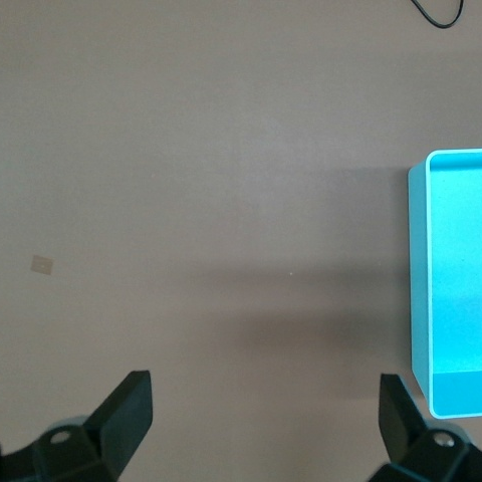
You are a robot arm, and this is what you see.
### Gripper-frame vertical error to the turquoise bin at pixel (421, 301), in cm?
5.3 centimetres down.

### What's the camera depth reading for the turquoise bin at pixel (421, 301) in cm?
49.0 centimetres.

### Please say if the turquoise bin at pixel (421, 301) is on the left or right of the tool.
Right.

